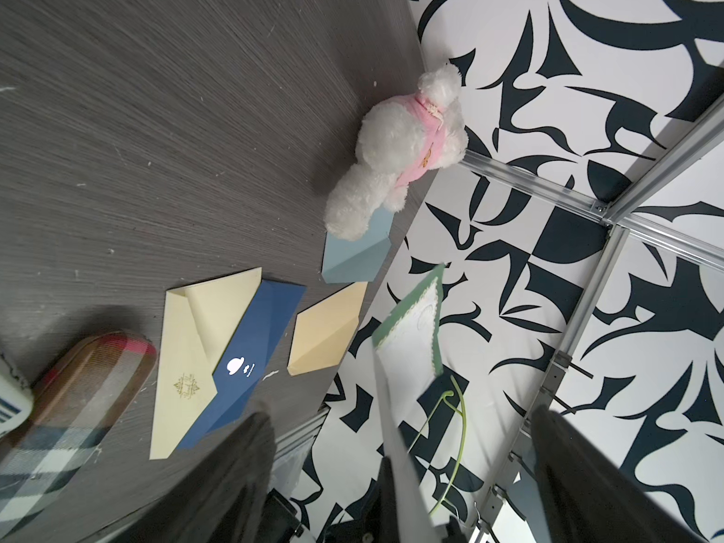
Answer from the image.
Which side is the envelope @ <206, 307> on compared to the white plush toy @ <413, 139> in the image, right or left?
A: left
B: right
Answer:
A
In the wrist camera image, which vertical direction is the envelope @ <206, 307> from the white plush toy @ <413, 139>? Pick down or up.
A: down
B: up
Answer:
A
